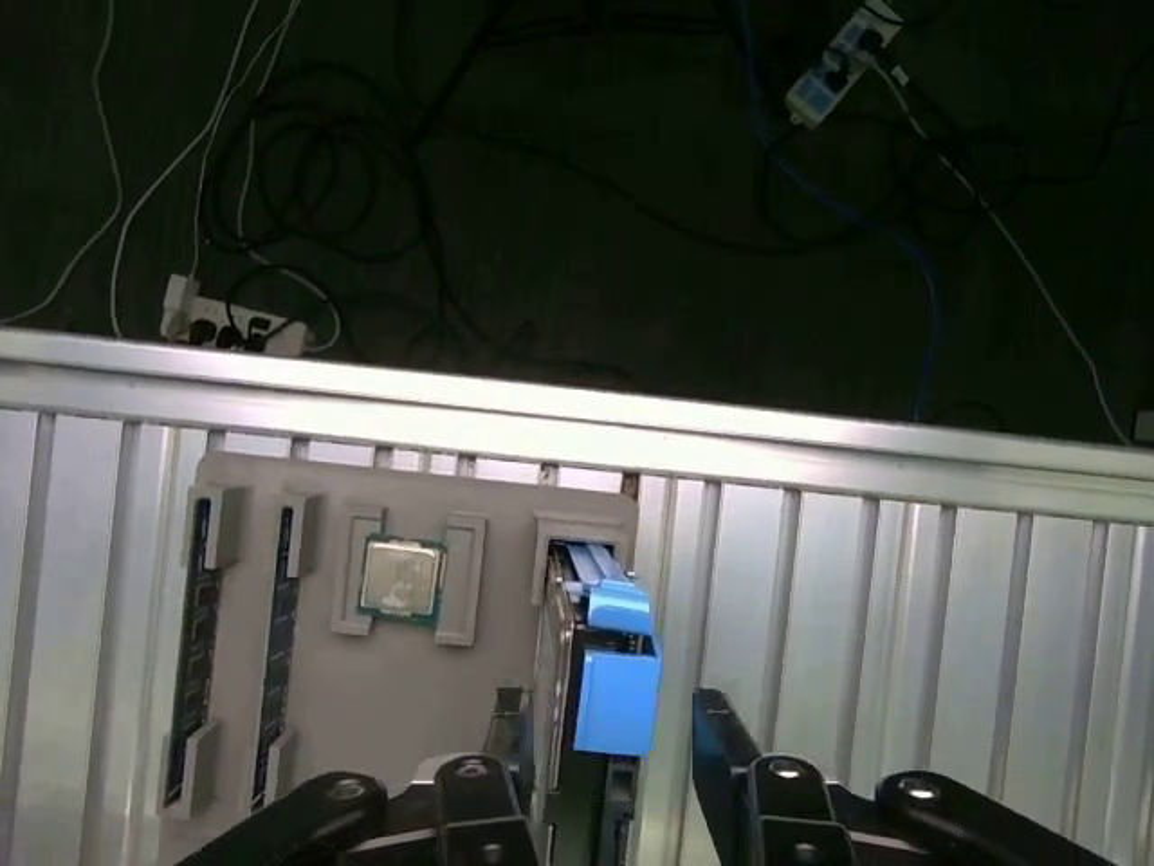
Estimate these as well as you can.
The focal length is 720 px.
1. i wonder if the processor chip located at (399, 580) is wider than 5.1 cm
nope
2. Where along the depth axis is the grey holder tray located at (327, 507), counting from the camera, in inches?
approx. 13.0 in
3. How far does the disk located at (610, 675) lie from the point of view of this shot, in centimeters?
approx. 18.6 cm
